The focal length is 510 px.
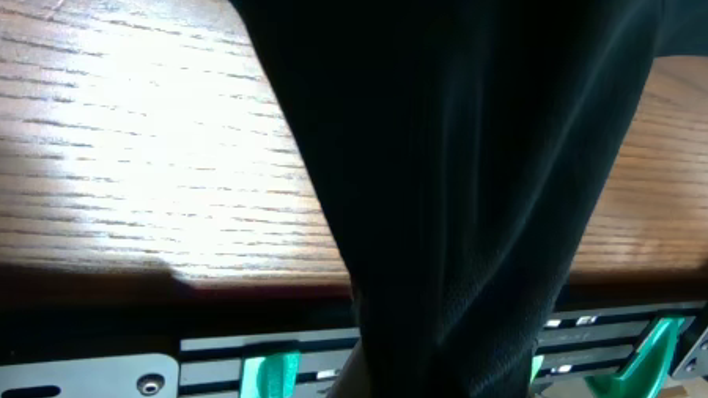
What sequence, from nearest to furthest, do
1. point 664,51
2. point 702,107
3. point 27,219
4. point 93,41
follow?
point 93,41, point 27,219, point 664,51, point 702,107

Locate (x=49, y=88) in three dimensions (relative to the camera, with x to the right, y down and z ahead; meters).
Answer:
(-0.087, -0.032, 0.153)

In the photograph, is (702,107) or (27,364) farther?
(702,107)

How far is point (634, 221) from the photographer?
261mm

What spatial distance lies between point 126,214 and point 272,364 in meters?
0.079

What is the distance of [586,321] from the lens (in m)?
0.265

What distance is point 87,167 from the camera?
168 mm

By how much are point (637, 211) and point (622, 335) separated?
0.076 m

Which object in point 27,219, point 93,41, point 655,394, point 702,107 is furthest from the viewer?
point 655,394

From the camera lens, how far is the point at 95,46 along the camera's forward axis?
5.86 inches

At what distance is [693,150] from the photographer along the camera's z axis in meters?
0.243

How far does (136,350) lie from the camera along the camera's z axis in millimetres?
181

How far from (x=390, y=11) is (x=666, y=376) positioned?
296 mm

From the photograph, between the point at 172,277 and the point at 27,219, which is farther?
the point at 172,277

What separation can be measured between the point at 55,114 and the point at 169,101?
0.031m

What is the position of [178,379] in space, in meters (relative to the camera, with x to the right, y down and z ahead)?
(-0.064, 0.066, 0.195)

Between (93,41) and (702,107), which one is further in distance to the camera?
(702,107)

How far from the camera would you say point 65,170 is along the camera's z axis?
16.7cm

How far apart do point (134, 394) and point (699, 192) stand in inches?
11.25

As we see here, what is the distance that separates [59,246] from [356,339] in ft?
0.383

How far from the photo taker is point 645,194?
25.1 centimetres

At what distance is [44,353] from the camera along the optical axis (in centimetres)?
17.1

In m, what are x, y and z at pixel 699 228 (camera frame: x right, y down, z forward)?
(0.203, 0.018, 0.283)
